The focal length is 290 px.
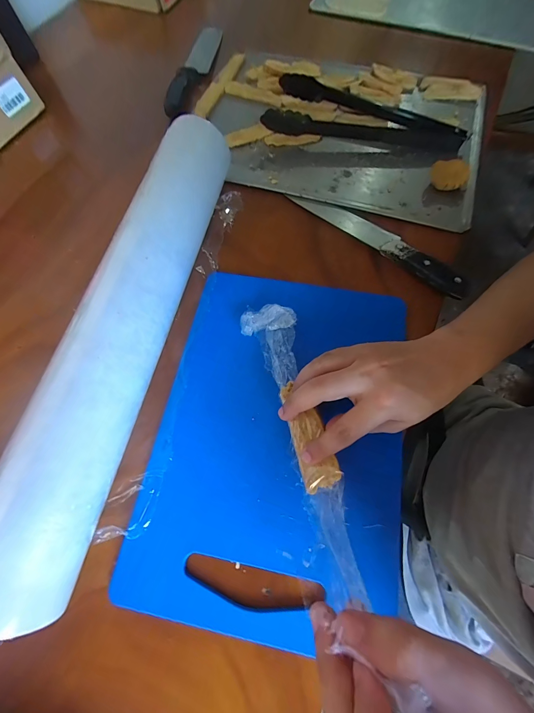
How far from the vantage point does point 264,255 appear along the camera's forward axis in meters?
0.375

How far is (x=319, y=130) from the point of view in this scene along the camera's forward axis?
43.0 cm

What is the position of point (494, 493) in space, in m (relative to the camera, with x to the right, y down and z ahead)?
(0.240, 0.144, 0.304)

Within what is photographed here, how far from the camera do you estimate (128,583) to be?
244 millimetres

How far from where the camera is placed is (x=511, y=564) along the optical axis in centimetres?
26.9

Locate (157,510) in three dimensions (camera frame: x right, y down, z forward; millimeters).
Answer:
(-100, 140, 264)

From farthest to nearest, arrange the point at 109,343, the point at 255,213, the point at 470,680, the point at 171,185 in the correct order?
1. the point at 255,213
2. the point at 171,185
3. the point at 109,343
4. the point at 470,680

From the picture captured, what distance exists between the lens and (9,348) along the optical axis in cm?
33.2

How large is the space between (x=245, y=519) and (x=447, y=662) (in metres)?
0.169

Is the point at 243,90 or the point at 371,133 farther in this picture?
the point at 243,90

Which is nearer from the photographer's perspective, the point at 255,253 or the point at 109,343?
the point at 109,343

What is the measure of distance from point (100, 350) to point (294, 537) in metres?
0.230

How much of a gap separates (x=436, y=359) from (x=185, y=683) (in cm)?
32.4

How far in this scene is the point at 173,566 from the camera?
0.811 ft

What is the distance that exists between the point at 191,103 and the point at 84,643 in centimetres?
74.2

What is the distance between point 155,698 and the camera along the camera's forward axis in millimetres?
221

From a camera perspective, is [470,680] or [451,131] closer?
[470,680]

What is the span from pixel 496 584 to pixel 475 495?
8.0 cm

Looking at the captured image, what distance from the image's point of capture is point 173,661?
0.753 ft

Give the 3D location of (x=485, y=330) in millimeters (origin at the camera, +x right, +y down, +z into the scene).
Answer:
(204, -24, 270)

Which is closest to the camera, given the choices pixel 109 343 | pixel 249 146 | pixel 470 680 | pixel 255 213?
pixel 470 680

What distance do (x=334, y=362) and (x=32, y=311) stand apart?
35.9cm

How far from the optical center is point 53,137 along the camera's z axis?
51.0cm
